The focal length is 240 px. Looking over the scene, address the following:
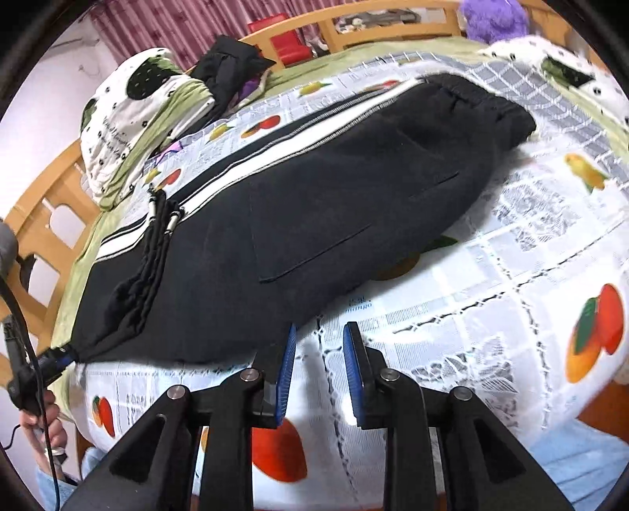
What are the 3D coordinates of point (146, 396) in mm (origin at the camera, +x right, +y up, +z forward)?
(-158, -118, 156)

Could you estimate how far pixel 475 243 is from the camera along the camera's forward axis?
0.138 m

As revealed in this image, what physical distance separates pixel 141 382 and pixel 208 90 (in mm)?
794

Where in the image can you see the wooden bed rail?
(394, 32)

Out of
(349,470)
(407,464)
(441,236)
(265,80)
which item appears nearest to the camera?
(407,464)

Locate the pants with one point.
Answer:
(315, 204)

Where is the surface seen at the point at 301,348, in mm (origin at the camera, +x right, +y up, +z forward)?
(-10, -46, 135)

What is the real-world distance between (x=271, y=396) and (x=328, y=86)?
1.837ft

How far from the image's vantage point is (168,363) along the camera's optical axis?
0.166 metres

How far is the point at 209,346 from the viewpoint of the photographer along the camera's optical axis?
0.151 metres

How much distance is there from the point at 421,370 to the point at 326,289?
0.232 ft

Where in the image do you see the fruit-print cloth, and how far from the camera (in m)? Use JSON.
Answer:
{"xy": [512, 315], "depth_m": 0.105}

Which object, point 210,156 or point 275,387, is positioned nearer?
point 275,387

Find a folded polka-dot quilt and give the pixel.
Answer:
(129, 118)

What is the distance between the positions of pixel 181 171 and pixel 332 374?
52.7 centimetres

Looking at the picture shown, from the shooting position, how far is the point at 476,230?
142mm

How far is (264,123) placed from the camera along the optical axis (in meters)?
0.402

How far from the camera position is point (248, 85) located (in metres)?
0.606

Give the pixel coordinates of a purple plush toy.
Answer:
[491, 17]

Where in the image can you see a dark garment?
[232, 66]

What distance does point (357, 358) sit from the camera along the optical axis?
0.289ft

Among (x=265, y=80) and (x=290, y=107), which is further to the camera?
(x=265, y=80)

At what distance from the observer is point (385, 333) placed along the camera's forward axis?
0.417ft
